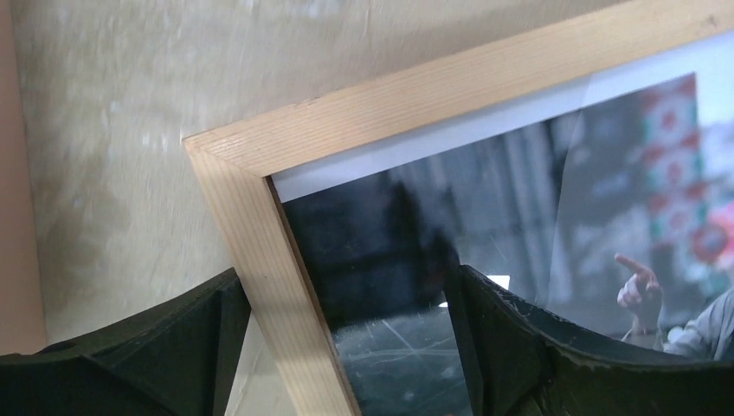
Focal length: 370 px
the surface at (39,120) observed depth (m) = 0.132
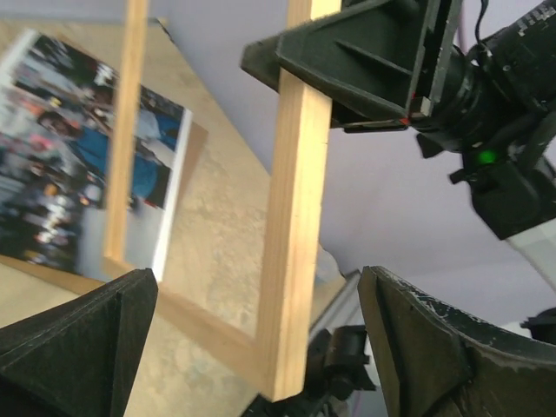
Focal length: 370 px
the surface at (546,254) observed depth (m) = 0.312
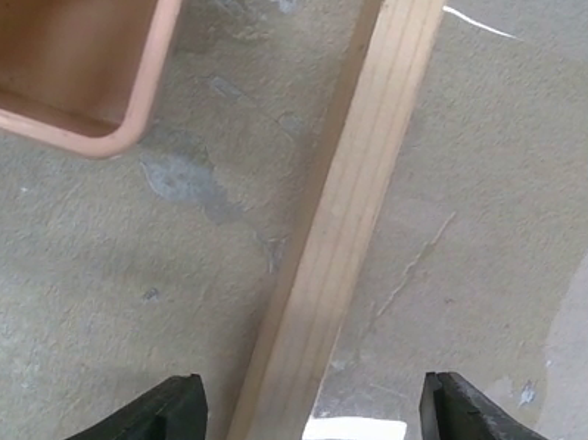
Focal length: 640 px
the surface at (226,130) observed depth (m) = 0.164
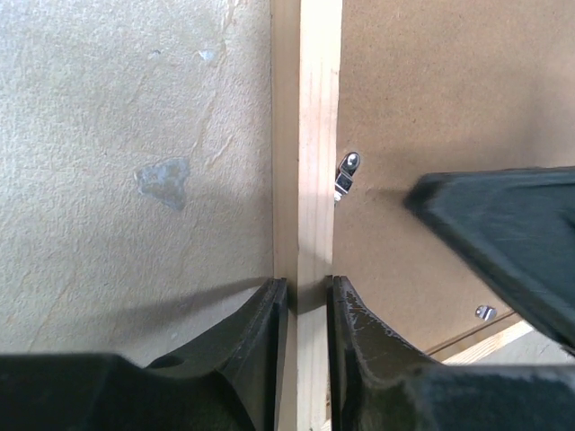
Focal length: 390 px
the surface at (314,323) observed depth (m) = 0.151
